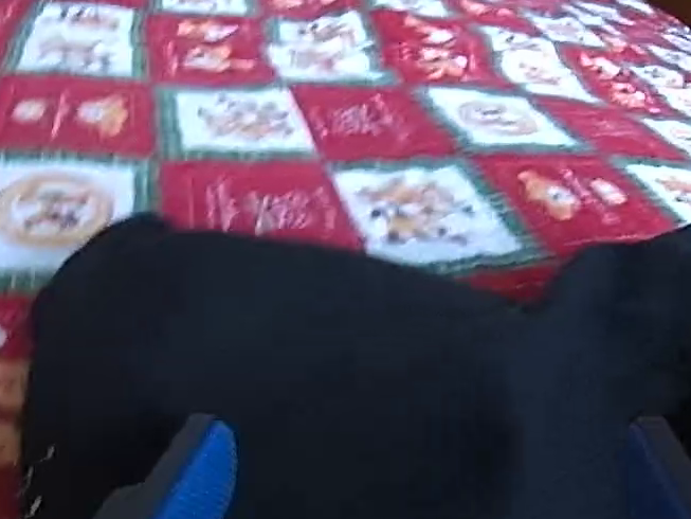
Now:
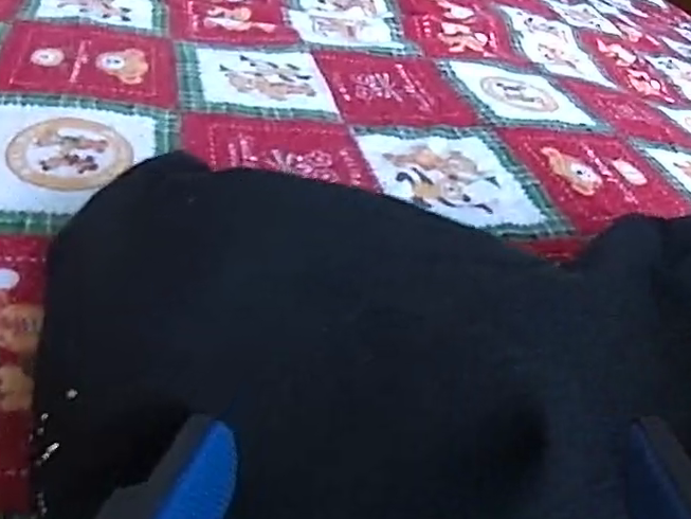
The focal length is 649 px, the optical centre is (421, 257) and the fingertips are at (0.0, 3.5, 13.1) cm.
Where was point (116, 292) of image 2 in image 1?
[88, 355]
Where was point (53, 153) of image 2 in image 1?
[35, 209]
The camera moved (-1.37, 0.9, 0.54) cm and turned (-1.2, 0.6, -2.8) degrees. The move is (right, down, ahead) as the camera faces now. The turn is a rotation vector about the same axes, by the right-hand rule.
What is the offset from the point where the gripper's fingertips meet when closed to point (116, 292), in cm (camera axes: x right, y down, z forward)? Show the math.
Same point in image 1: (88, 355)
Lens distortion: too large to triangulate
Depth ≈ 14.5 cm
Right of the camera ≈ -7.4 cm
Down from the camera ≈ 0.9 cm
Offset = (right, down, depth) - fingertips = (-7.4, 0.9, 14.5) - (0.0, 3.5, 13.1) = (-7.4, -2.6, 1.4) cm
Between the fingers? no
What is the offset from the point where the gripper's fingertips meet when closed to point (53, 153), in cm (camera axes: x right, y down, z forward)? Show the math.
Same point in image 1: (35, 209)
Lens distortion: too large to triangulate
Depth ≈ 21.9 cm
Right of the camera ≈ -14.2 cm
Down from the camera ≈ -4.0 cm
Offset = (right, down, depth) - fingertips = (-14.2, -4.0, 21.9) - (0.0, 3.5, 13.1) = (-14.2, -7.5, 8.8) cm
Between the fingers? no
